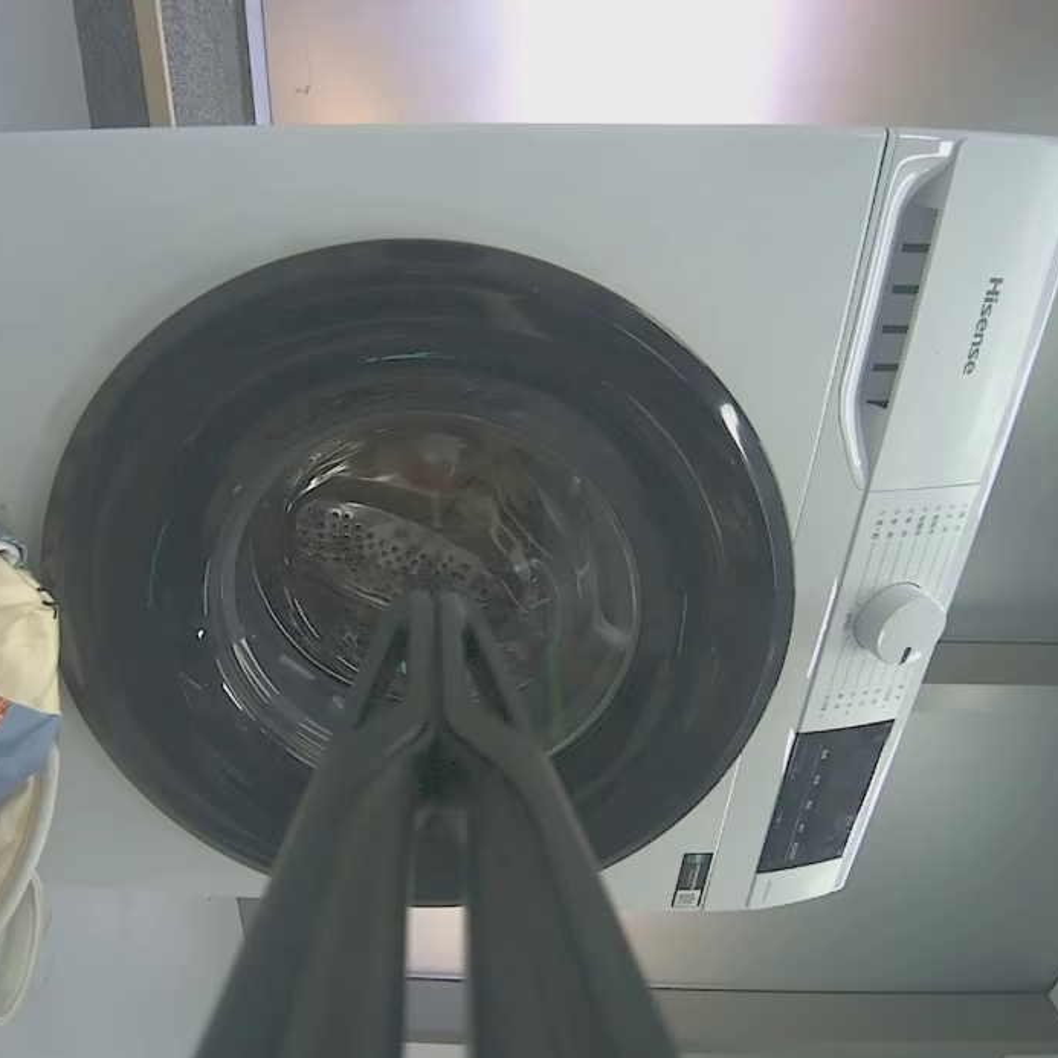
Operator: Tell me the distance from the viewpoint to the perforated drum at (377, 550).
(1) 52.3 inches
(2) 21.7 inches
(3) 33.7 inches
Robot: (2) 21.7 inches
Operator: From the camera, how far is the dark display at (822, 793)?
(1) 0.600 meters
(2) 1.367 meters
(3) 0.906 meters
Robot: (1) 0.600 meters
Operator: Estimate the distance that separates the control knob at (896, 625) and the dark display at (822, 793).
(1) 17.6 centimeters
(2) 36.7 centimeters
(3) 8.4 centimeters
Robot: (1) 17.6 centimeters
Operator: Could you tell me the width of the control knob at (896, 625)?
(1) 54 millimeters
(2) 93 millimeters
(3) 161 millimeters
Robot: (1) 54 millimeters
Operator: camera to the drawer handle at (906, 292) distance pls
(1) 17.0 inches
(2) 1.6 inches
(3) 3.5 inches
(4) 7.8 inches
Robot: (1) 17.0 inches
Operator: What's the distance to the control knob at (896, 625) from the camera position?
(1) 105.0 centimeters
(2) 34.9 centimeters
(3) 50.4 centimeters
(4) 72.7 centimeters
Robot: (3) 50.4 centimeters
